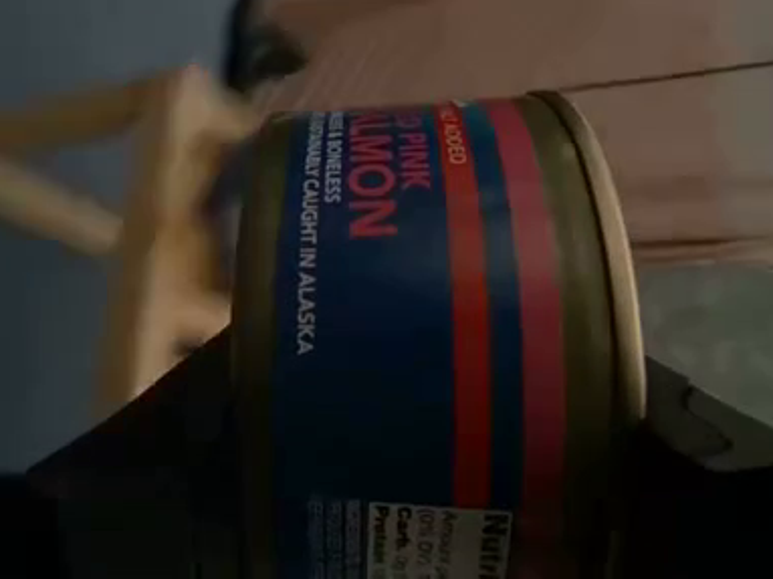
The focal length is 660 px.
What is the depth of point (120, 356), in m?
0.210
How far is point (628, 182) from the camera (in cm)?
163.0
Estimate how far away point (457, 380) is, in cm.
7.0
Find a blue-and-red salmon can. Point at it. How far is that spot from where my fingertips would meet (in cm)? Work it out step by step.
Where the fingertips would meet: pixel (387, 333), depth ~ 10.9 cm
Blue-and-red salmon can: pixel (420, 297), depth ~ 7.2 cm
Ahead = object depth - fingertip depth = 7.2 - 10.9 = -3.7 cm
Right of the fingertips ~ 0.0 cm
Down from the fingertips ~ -1.0 cm
Straight-line distance = sqrt(ahead**2 + right**2 + down**2) = sqrt((-3.7)**2 + 0.0**2 + (-1.0)**2) = 3.8 cm
